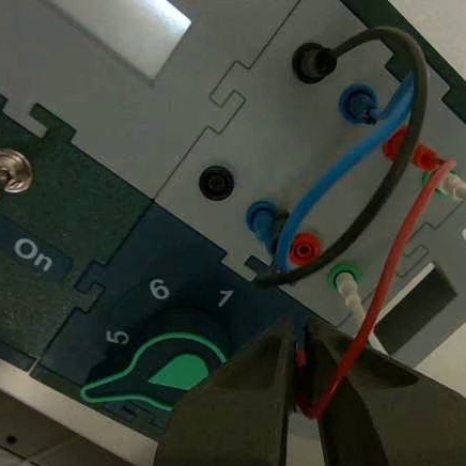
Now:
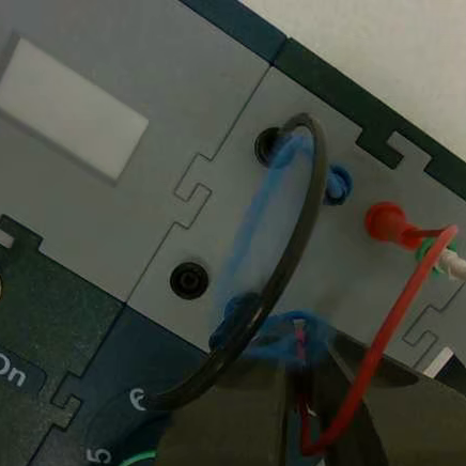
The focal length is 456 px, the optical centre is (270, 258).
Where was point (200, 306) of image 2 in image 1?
[224, 207]
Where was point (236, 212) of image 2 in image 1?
[267, 122]
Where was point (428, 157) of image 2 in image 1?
[447, 87]
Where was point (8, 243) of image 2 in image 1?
[40, 132]
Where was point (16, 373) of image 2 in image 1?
[43, 259]
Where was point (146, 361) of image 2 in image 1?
[169, 255]
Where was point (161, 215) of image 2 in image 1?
[196, 118]
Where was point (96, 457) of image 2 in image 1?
[115, 339]
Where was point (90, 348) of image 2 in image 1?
[116, 240]
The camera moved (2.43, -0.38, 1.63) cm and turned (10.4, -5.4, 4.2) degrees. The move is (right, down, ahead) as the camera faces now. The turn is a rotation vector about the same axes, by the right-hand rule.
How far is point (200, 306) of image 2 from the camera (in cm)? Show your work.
Match in image 1: (224, 207)
Lens distortion: small
With the camera's turn undone = (224, 207) rotated by (-10.4, 5.4, -4.2) degrees = (267, 292)
Parallax in x = 267 - 200 = 67 px
Pixels from centre = 267 - 270 = -3 px
Depth = (focal length × move right - pixels from centre × move ahead) / parallax = (456 × 2.43 - (-3) × 1.63) / 67 = (1108.08 - (-4.89)) / 67 = 1112.97 / 67 = 16.6 cm
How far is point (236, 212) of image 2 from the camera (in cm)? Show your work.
Match in image 1: (267, 122)
Lens distortion: small
With the camera's turn undone = (267, 122) rotated by (-10.4, 5.4, -4.2) degrees = (303, 207)
Parallax in x = 303 - 236 = 67 px
Pixels from centre = 303 - 270 = 33 px
Depth = (focal length × move right - pixels from centre × move ahead) / parallax = (456 × 2.43 - 33 × 1.63) / 67 = (1108.08 - 53.79) / 67 = 1054.29 / 67 = 15.7 cm
